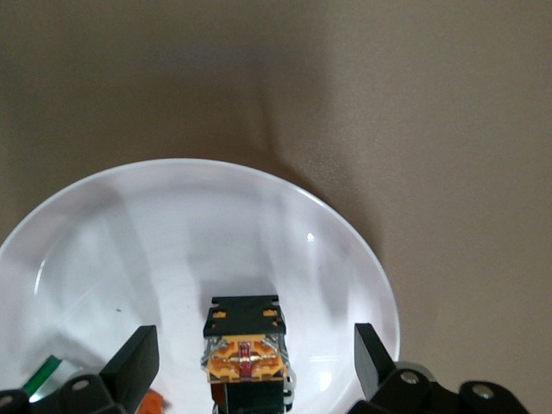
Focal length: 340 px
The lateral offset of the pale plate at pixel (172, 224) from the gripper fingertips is 3 cm left.
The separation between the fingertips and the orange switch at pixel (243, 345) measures 3 cm.
